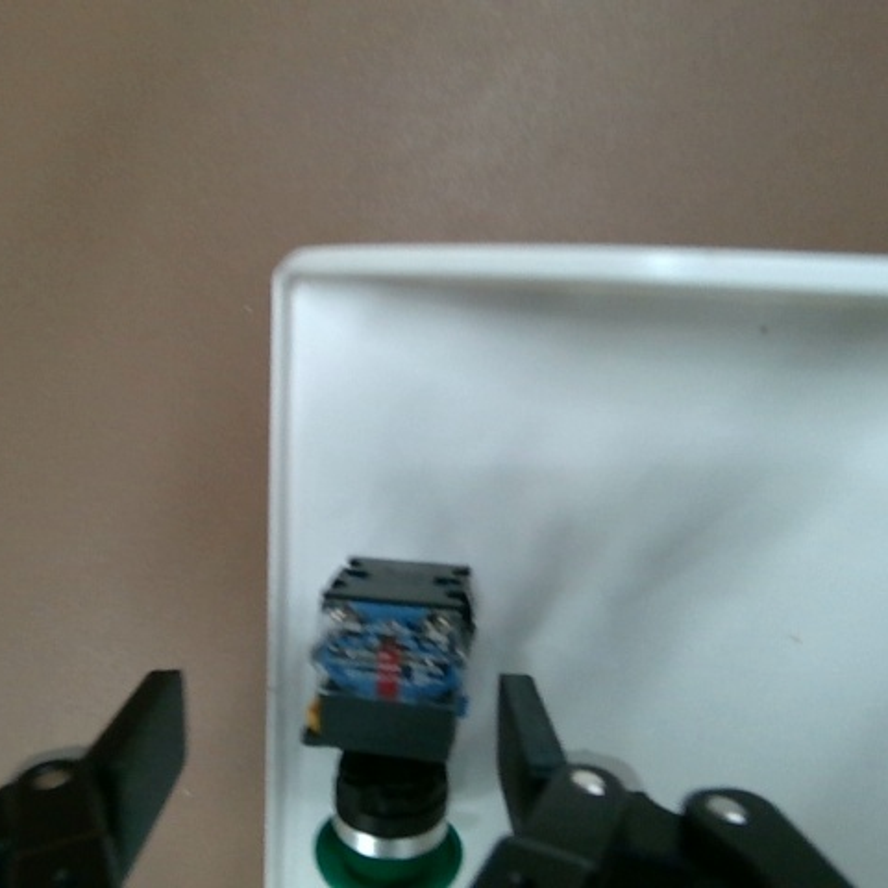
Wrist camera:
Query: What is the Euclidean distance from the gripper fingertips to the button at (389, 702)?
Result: 1.2 cm in a straight line.
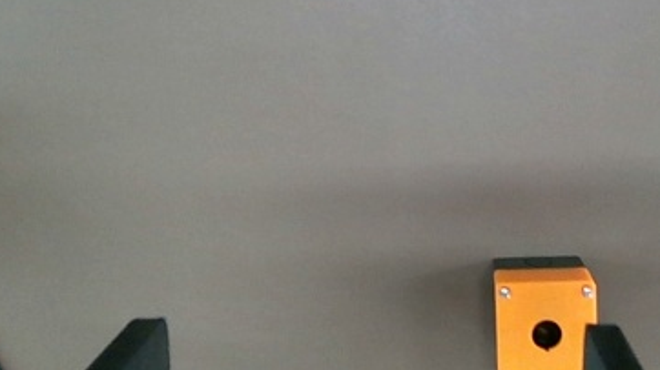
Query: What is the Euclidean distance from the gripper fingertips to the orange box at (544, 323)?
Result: 38.7 cm in a straight line.
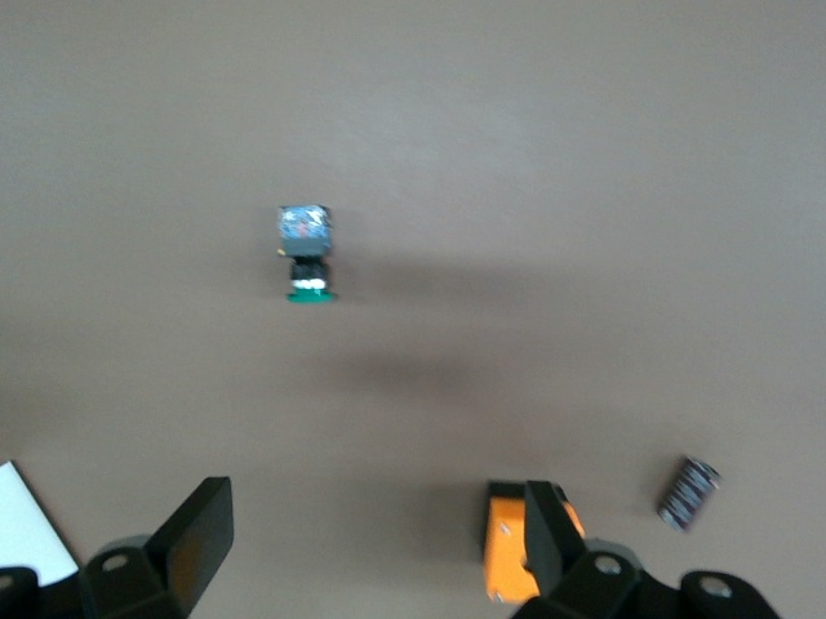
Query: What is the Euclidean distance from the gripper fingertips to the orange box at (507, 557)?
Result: 31.3 cm in a straight line.
